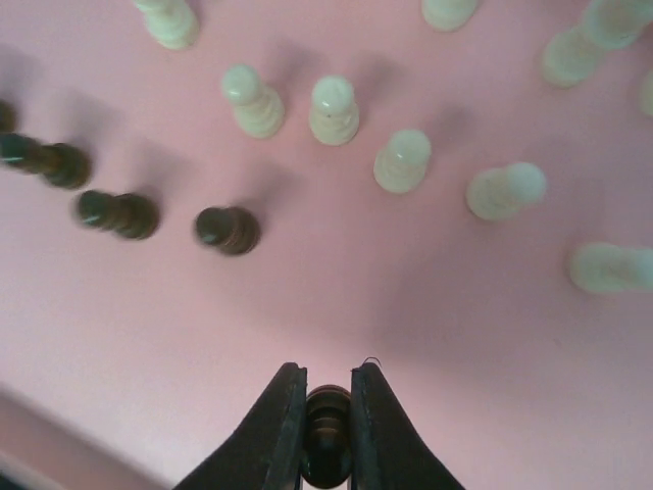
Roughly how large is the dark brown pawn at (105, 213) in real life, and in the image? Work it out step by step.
Real size ~ 2.6 cm
Edge pixels: (76, 211), (158, 219)
Size in the image = sqrt((158 - 76)**2 + (219 - 211)**2) = 82 px
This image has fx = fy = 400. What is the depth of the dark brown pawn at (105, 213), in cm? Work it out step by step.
Distance from the camera = focal length * real size / size in the image = 400 * 2.6 / 82 = 12.7 cm
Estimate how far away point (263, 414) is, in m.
0.07
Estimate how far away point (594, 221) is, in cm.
12.7
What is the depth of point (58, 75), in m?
0.14
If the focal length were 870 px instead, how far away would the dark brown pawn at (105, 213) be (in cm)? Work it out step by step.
Distance from the camera = focal length * real size / size in the image = 870 * 2.6 / 82 = 27.6 cm
